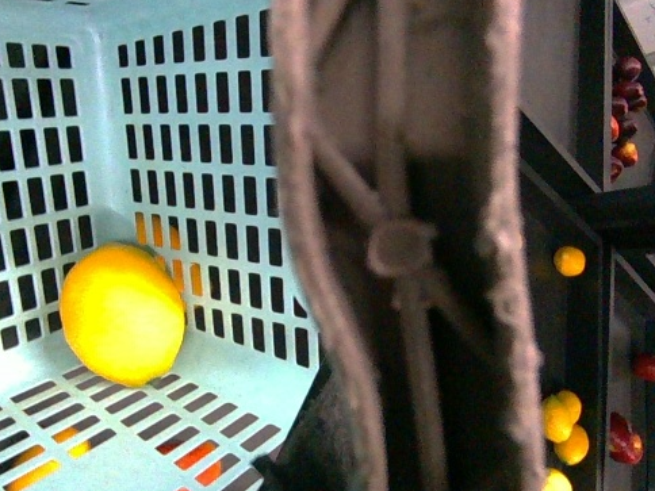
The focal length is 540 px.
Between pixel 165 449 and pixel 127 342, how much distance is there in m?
0.064

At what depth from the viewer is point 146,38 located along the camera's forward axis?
28.3cm

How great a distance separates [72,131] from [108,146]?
0.072 ft

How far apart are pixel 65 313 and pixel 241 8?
18.6 centimetres

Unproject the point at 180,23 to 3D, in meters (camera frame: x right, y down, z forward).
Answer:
(-0.074, -0.112, 0.269)

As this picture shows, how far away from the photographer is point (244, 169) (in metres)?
0.274

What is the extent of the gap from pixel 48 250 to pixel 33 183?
0.127 feet

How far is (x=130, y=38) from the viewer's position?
0.290 metres

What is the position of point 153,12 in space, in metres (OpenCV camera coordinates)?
(-0.089, -0.120, 0.273)

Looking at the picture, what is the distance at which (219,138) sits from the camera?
27.6 cm

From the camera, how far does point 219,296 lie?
303mm

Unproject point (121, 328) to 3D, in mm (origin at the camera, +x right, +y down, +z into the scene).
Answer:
(-111, 44, 287)

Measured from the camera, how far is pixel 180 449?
0.254 metres

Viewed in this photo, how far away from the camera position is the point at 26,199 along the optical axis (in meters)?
0.289

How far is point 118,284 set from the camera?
29.2 centimetres

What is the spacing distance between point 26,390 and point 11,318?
0.041m

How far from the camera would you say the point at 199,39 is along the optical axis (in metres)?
0.266

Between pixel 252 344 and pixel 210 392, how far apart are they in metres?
0.034
